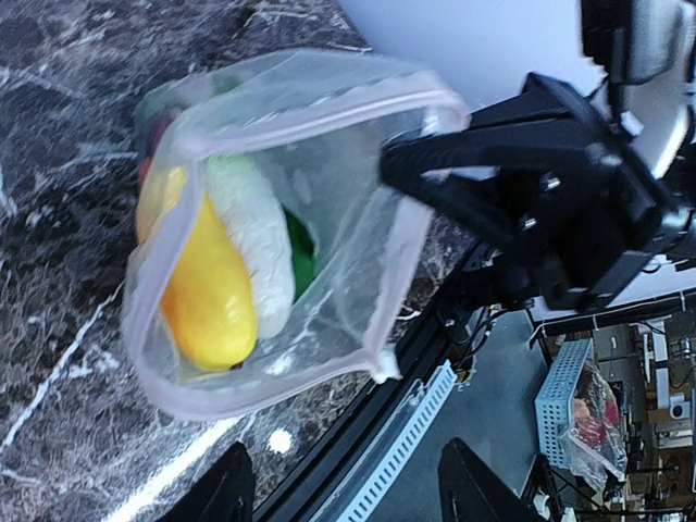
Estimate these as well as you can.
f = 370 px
How far from the camera would you say the yellow corn at (x=207, y=294) is (mm)? Digits only.
181
Tell me if the spot at (x=589, y=471) is farther away than the spot at (x=58, y=60).
yes
Estimate the camera's range to the spot at (x=263, y=388). (Unit: mm) Digits only.
173
the depth at the spot at (x=433, y=294) (mm)? Digits only.
547
From where this photo was taken, how far away is the spot at (x=115, y=321) (mm)? Digits only.
268
